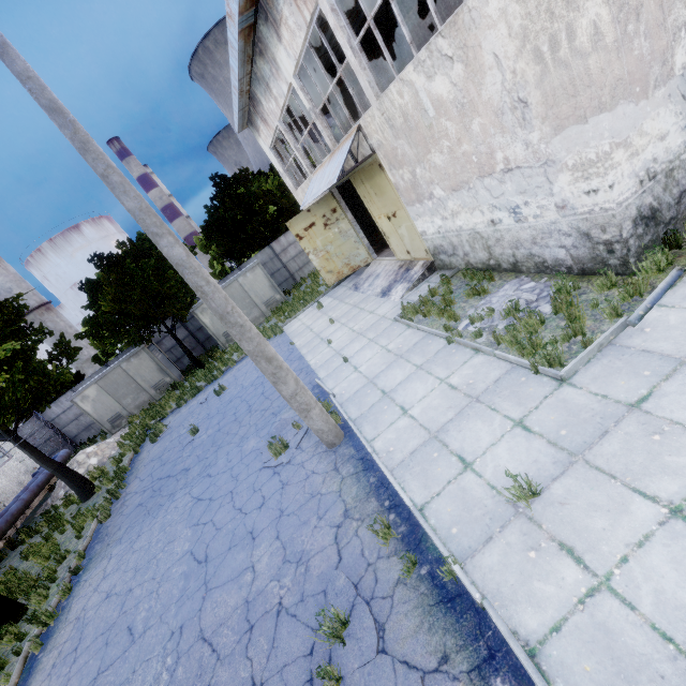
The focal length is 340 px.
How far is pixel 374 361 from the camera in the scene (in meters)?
9.53

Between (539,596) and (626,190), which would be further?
(626,190)

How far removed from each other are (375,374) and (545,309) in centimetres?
409

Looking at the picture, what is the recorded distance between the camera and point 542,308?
23.3 ft

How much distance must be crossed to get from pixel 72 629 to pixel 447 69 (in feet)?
47.0

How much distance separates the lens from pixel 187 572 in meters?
6.95

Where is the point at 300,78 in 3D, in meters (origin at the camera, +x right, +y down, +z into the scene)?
(-1.48, -9.22, 11.97)

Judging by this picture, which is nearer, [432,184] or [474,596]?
[474,596]

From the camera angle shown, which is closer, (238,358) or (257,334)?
(257,334)

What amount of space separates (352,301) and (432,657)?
42.1 ft

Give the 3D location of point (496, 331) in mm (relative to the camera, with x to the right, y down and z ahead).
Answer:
(3305, -242, 7371)

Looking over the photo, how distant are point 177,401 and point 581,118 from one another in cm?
1980

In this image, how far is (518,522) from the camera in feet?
13.5

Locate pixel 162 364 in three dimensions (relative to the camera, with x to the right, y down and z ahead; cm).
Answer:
(-1168, 142, 2219)

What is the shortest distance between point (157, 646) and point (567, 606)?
6.48m

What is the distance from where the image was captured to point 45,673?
700 cm

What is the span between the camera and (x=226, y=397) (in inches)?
582

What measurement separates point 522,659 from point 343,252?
16211 millimetres

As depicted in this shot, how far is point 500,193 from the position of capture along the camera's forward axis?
7.64m

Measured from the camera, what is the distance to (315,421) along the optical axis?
7.17 m

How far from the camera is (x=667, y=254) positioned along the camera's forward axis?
19.3 ft

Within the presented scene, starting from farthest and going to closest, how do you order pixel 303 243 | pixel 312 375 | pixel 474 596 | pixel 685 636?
pixel 303 243, pixel 312 375, pixel 474 596, pixel 685 636

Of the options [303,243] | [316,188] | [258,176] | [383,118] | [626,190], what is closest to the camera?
[626,190]
